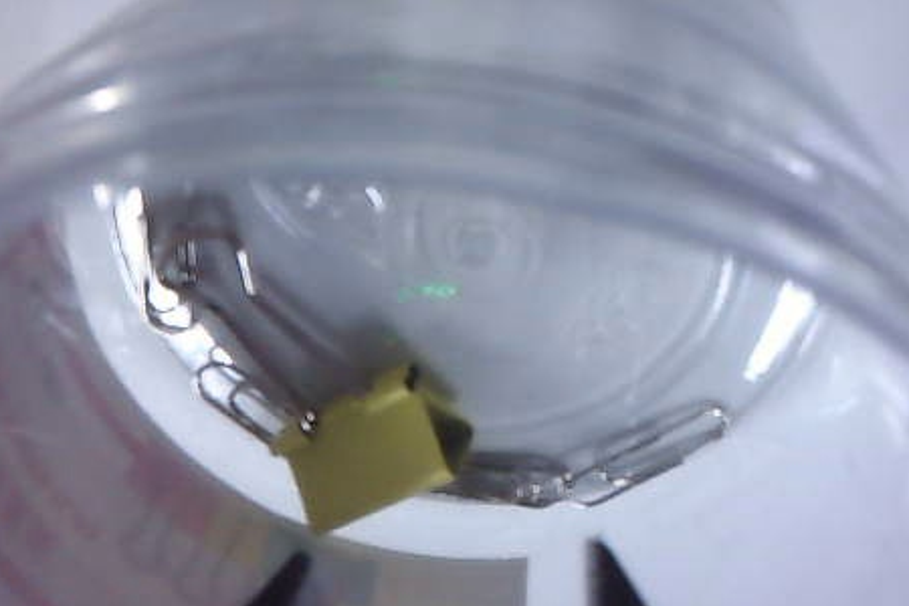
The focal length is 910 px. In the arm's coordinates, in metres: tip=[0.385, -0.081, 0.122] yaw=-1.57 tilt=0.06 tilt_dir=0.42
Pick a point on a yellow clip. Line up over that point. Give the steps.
Yellow clip: pixel (390, 443)
Where the gripper would land: (491, 339)
Offset right in the picture ≈ -0.014 m
Offset up in the picture ≈ -0.013 m
Picture right, in the arm's axes = (cos(yaw), sin(yaw)) = (cos(-1.57), sin(-1.57)) = (0.001, -1.000)
Picture up, in the arm's axes = (-sin(yaw), cos(yaw)) = (1.000, 0.001)
Move = offset right × picture right + offset up × picture up = -0.014 × (0.001, -1.000) + (-0.013) × (1.000, 0.001) = (-0.013, 0.014) m
Target = tip + move = (0.385, -0.081) + (-0.013, 0.014) = (0.372, -0.067) m
Distance to move = √((-0.013)² + 0.014²) = 0.019 m
Lined up to begin with (within 0.02 m)? 0.019 < 0.02, so yes
